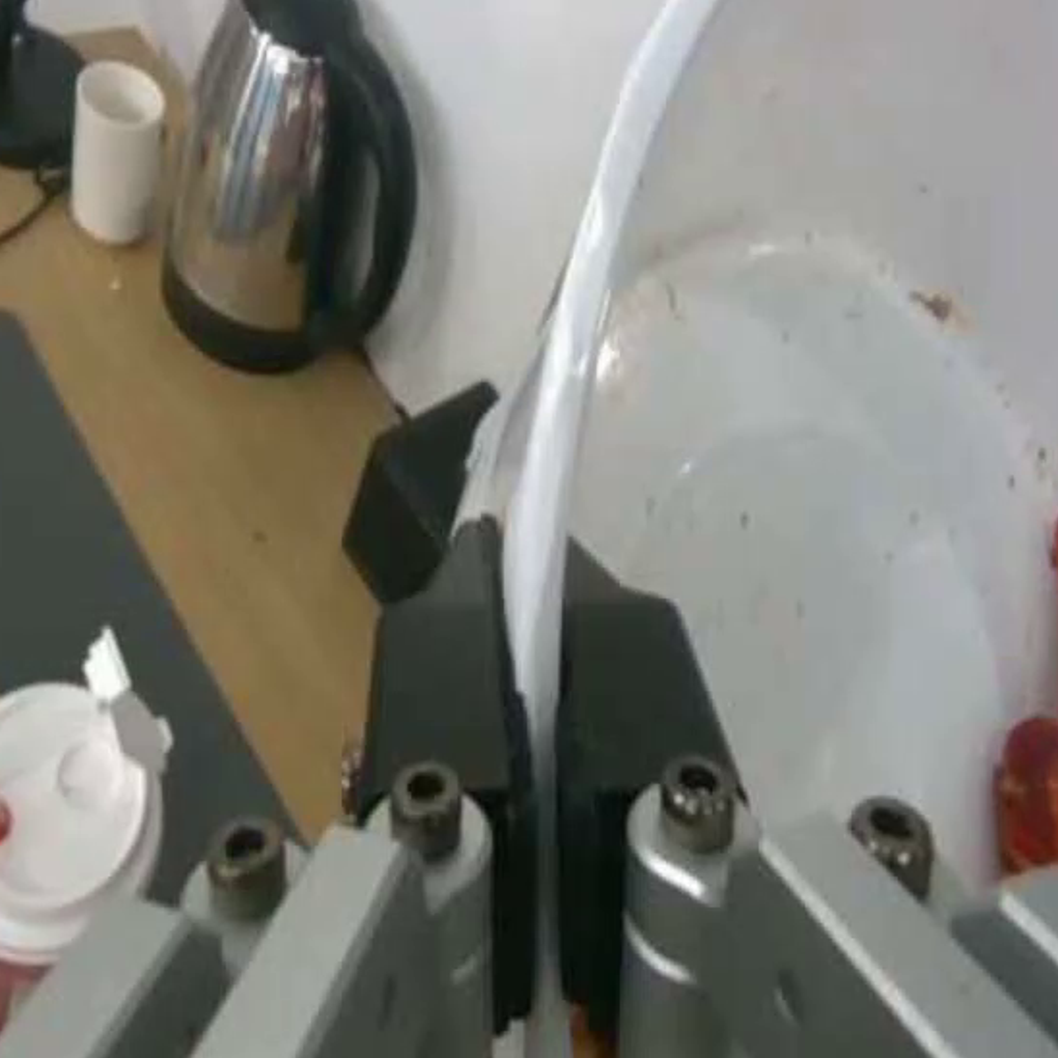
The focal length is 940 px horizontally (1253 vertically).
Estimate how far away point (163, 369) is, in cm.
76.7
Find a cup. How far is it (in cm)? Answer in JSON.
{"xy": [116, 97], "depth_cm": 77.9}
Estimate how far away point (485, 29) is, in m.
0.68
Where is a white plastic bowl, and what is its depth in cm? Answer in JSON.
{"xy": [1010, 58], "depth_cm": 17.3}
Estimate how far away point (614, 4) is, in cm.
59.6
